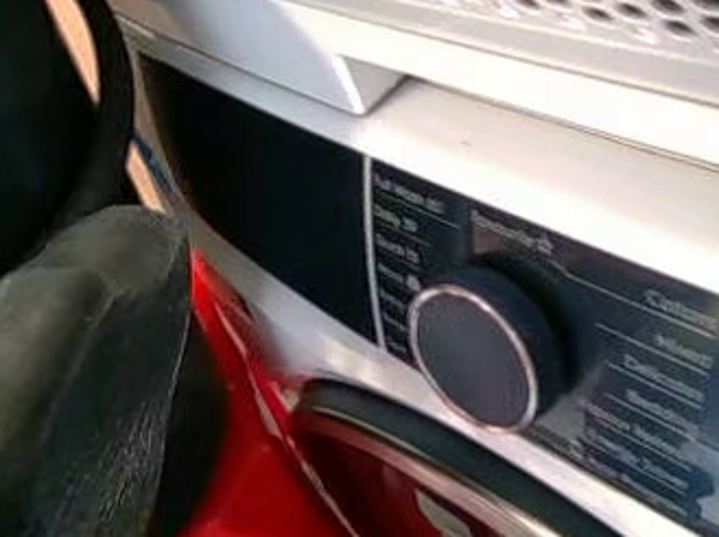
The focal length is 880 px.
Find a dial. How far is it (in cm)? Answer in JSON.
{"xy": [486, 345], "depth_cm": 24.3}
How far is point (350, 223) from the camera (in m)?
0.297
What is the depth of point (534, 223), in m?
0.226
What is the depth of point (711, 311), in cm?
19.7
